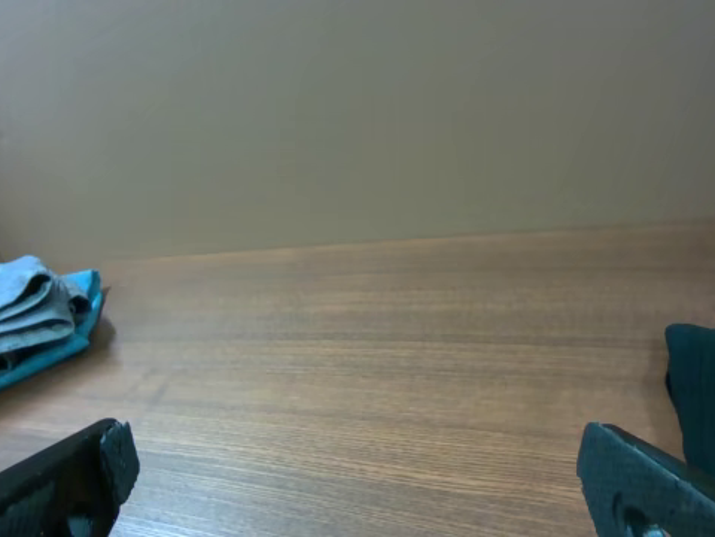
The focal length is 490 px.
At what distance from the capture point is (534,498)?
0.28m

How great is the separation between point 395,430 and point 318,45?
440 mm

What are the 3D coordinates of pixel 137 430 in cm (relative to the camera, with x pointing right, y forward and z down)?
(-18.6, 40.8, 13.7)

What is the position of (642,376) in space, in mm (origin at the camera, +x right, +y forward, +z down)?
(203, 341, 77)

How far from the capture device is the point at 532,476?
29.0 centimetres

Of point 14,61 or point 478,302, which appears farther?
point 14,61

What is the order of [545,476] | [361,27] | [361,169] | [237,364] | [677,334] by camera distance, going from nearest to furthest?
1. [545,476]
2. [677,334]
3. [237,364]
4. [361,27]
5. [361,169]

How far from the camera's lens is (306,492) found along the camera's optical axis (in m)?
0.31

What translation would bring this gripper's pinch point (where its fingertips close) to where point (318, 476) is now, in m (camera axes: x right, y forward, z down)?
(-0.026, 0.229, 0.105)

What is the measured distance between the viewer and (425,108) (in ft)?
1.84

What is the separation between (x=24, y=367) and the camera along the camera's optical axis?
51.5 cm

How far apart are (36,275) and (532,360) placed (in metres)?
0.50

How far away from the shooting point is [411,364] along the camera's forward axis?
0.41m

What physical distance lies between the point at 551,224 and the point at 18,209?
892mm

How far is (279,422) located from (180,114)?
0.47 metres

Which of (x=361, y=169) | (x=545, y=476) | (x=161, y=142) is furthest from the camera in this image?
(x=161, y=142)

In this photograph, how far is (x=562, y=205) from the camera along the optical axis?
56.9 cm

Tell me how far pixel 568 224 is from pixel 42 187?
82.9 centimetres

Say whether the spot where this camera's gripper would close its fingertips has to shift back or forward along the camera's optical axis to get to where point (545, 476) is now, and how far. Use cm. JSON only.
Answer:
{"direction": "forward", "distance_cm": 19.3}

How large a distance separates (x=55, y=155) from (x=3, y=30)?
0.18 metres

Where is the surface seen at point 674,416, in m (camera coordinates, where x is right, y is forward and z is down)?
(0.201, 0.305, 0.094)

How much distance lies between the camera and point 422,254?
599 mm

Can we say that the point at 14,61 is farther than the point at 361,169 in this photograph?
Yes

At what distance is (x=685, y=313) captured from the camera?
1.282ft

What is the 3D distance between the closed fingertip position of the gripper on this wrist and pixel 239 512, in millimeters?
261

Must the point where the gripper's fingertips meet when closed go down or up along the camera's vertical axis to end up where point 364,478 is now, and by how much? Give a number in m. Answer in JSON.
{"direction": "down", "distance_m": 0.102}

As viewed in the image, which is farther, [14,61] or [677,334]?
[14,61]
